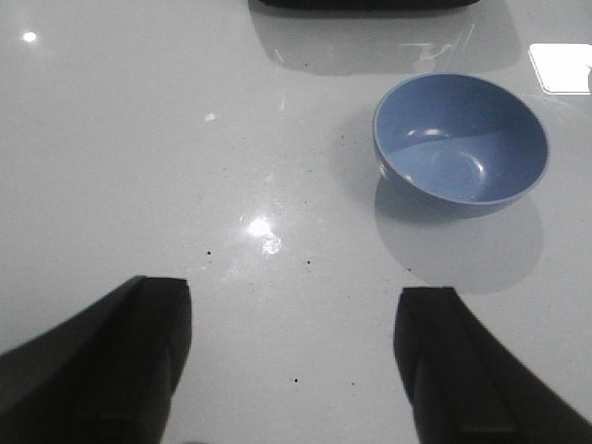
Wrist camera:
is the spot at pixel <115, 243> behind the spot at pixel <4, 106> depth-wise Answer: No.
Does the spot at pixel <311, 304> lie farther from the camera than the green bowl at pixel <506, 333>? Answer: I can't see the green bowl here.
